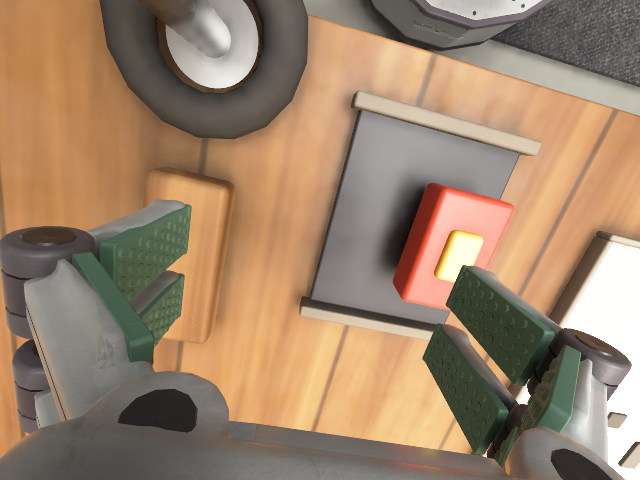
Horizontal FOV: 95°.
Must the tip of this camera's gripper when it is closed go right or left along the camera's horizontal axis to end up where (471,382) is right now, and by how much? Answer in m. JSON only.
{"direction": "right", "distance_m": 0.055}

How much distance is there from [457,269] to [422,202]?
0.05 m

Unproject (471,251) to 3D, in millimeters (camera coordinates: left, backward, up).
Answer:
(-94, -183, -7)

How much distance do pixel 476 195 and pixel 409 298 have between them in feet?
0.25

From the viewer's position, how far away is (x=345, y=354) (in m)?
0.27

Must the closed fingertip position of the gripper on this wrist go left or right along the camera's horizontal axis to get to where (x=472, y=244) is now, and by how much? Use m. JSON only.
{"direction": "right", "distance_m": 0.094}

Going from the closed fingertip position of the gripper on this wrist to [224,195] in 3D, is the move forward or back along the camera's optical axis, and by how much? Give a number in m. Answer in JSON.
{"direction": "forward", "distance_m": 0.068}

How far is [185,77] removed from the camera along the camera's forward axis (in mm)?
195

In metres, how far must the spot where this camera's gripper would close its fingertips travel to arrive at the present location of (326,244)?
0.10

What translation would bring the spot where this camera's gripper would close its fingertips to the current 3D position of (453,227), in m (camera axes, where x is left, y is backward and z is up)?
(-0.083, -0.056, 0.029)

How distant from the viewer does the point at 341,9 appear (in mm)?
896

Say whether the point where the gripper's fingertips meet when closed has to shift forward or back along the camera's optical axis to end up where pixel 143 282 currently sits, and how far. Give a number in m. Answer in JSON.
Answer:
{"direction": "back", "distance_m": 0.039}

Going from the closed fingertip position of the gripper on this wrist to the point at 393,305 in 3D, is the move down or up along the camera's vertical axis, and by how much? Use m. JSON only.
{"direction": "down", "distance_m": 0.033}

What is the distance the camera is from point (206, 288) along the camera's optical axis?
0.707ft

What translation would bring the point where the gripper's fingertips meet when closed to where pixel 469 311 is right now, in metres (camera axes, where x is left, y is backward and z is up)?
(-0.058, 0.013, -0.006)

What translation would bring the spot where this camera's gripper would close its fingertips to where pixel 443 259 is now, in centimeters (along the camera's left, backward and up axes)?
(-7.8, -5.9, 0.9)

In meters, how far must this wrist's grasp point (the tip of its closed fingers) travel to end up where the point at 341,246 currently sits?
0.10

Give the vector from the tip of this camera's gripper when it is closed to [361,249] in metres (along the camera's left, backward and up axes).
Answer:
(-0.032, -0.101, 0.014)

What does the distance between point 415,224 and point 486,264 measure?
0.05 metres

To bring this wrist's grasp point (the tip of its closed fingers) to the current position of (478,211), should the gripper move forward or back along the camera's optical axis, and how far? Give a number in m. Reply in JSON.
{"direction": "forward", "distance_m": 0.053}
